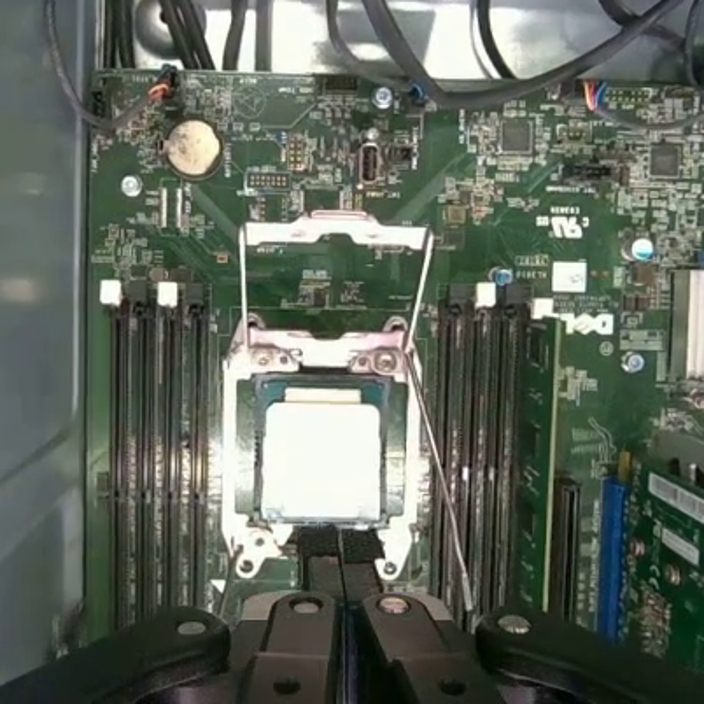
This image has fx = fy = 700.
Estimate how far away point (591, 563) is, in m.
0.28
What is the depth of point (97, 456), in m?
0.27
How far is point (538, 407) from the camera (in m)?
0.25
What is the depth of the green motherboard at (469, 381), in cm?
27.6
